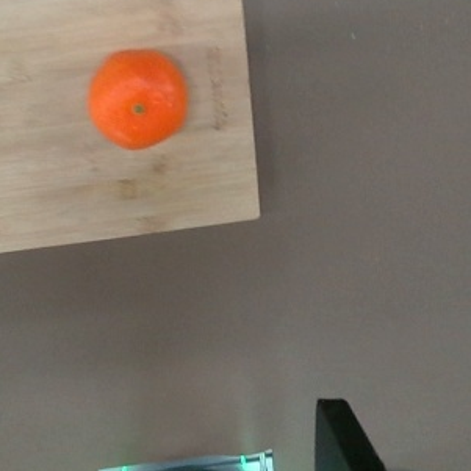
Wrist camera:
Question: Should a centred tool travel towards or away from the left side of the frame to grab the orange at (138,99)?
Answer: towards

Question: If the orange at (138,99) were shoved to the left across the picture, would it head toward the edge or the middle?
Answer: the edge

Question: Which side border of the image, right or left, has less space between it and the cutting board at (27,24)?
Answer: left

